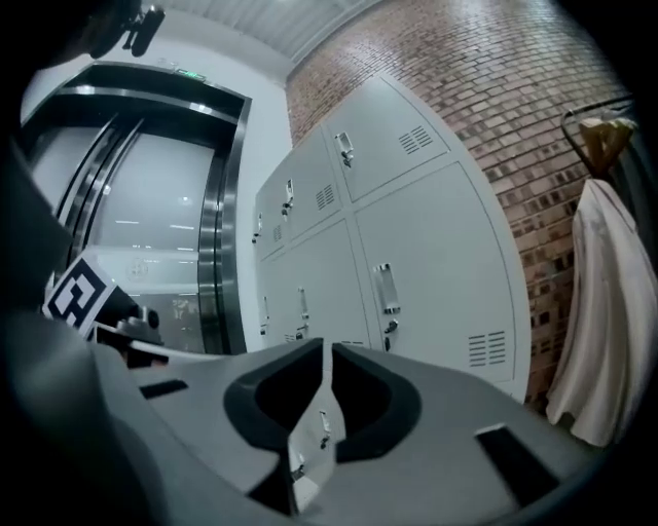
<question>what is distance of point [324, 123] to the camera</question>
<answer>48.3 cm.</answer>
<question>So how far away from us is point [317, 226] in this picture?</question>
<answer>47.3 cm.</answer>
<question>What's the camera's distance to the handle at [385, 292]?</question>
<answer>31.8 cm.</answer>
